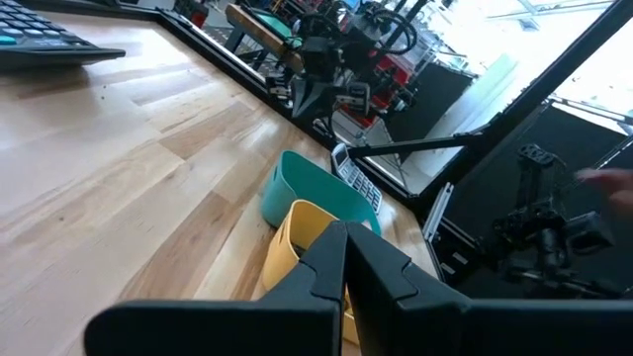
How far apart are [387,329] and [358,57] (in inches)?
21.52

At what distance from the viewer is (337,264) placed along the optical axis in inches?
2.88

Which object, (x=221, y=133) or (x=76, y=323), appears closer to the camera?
(x=76, y=323)

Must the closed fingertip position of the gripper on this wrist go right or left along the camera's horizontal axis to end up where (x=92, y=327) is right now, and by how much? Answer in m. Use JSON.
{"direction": "left", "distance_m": 0.035}

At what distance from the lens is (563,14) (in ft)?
12.759

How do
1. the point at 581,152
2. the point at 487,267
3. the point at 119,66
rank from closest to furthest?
the point at 119,66
the point at 487,267
the point at 581,152

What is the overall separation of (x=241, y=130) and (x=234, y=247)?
0.873ft

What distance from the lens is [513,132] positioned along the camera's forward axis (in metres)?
0.698

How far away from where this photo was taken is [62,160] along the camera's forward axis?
26.4cm

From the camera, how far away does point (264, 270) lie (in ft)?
1.011

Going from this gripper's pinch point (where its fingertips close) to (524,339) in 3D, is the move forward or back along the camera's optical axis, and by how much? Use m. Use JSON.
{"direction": "back", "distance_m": 0.073}

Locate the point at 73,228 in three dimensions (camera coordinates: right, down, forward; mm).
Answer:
(-176, 34, 227)

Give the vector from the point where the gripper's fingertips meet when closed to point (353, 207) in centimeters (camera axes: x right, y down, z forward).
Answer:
(4.0, 1.9, 35.6)

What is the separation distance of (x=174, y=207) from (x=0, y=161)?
0.126m

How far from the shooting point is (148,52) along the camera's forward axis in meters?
0.527

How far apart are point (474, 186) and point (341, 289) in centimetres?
93.9

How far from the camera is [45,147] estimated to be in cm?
26.3

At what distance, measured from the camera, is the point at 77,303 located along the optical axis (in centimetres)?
19.4

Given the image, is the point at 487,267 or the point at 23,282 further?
the point at 487,267

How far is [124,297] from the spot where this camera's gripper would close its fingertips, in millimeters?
185

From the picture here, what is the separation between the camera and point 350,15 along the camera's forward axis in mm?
538

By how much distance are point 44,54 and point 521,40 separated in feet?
16.733

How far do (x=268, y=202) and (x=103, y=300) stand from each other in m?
0.197

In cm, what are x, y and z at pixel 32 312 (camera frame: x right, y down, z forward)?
(-16.0, 7.4, 17.7)

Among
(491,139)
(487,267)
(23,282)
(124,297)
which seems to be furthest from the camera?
(487,267)

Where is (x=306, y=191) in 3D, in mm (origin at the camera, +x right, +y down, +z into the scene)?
(-18, 14, 447)

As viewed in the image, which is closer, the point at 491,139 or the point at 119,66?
the point at 119,66
